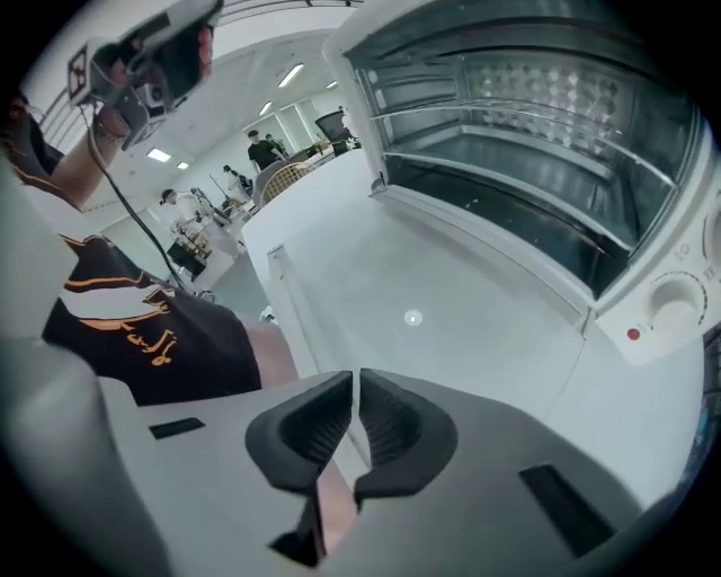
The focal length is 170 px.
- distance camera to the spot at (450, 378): 0.133 m.
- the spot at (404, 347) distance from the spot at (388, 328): 0.029 m.
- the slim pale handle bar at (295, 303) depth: 0.229 m.
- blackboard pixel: Not in frame.
